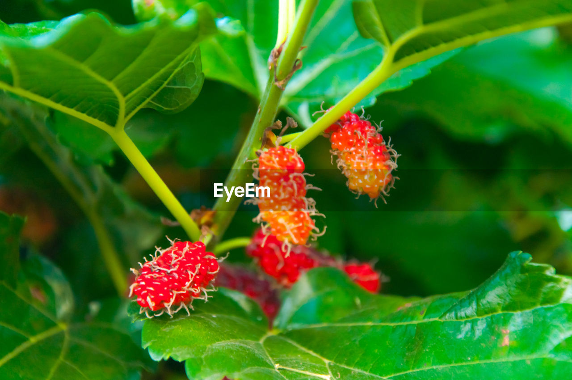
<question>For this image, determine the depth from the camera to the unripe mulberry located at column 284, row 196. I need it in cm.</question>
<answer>Around 16.1 cm.</answer>
